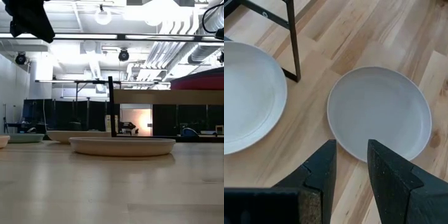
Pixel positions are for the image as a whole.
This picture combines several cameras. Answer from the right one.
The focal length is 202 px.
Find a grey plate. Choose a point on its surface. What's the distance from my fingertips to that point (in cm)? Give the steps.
Where the fingertips would meet: pixel (354, 148), depth ≈ 11.0 cm
Grey plate: pixel (380, 112), depth ≈ 37.1 cm
Ahead = object depth − fingertip depth = 37.1 − 11.0 = 26.1 cm
Right of the fingertips ≈ 7.2 cm
Down from the fingertips ≈ -2.2 cm
Straight-line distance = √(ahead² + right² + down²) = √(26.1² + 7.2² + (-2.2)²) = 27.2 cm
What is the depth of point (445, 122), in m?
0.383
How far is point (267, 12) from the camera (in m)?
0.239
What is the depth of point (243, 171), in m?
0.303
